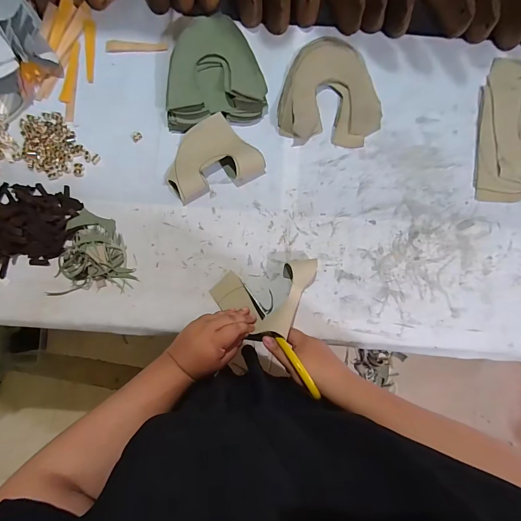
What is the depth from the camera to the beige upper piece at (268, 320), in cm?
51.7
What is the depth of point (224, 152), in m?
0.53
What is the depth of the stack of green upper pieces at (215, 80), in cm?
55.7
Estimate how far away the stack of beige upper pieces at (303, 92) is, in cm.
56.3
